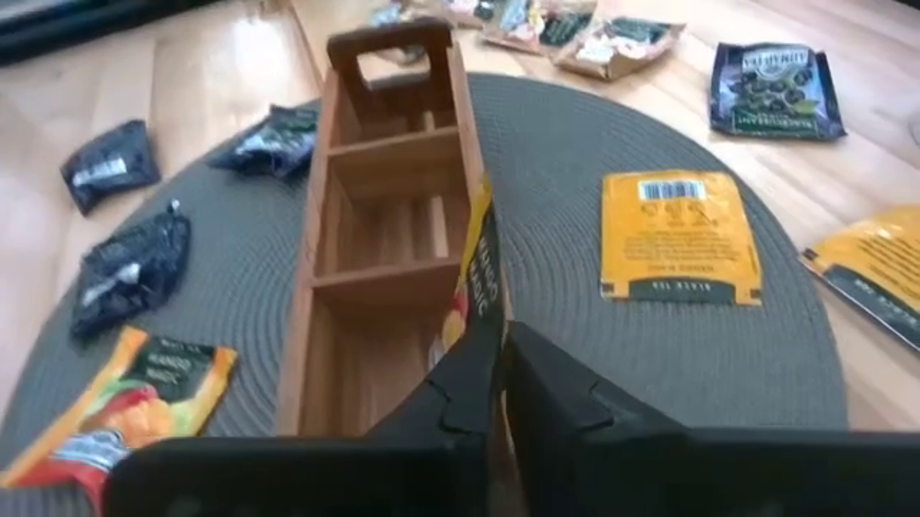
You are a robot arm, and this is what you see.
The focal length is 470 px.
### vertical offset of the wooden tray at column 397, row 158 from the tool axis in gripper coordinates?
It's 2.4 cm up in the gripper's frame.

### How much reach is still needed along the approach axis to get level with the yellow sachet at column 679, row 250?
About 10.3 cm, forward only.

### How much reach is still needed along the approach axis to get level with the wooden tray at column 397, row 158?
About 12.8 cm, forward only.

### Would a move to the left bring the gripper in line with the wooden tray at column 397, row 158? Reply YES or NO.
YES

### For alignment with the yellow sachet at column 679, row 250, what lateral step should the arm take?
Close to 9.0 cm to the right.

